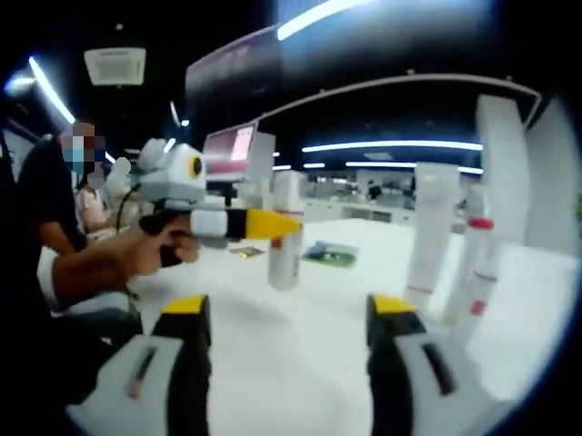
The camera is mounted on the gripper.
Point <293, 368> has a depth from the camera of 119 mm.
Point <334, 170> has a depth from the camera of 5392 mm.
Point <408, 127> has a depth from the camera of 3341 mm.
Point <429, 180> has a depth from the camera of 175 mm.
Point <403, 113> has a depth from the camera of 2914 mm.
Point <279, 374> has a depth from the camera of 111 mm.
